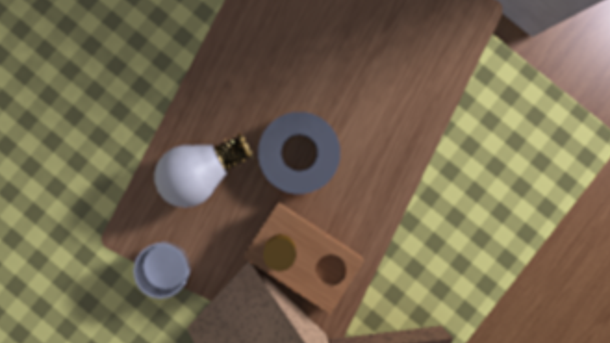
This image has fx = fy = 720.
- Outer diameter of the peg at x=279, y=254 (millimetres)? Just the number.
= 26
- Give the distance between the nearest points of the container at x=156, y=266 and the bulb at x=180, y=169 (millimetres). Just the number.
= 32
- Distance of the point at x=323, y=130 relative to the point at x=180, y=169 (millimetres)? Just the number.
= 125
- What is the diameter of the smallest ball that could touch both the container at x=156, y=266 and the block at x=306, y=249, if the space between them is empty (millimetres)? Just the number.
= 46
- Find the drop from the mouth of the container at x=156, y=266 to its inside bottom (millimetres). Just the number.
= 25
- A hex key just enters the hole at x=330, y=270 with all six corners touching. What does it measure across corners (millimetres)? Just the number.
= 26
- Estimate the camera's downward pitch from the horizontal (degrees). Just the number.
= 89
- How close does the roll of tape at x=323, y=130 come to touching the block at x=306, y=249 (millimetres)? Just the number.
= 11
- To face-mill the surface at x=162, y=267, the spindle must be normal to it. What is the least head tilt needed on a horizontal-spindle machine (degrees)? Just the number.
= 90
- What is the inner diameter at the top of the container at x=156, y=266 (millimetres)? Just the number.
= 41
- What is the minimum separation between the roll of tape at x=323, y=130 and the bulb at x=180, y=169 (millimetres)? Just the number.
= 5
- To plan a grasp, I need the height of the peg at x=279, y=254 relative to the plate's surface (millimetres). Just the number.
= 31
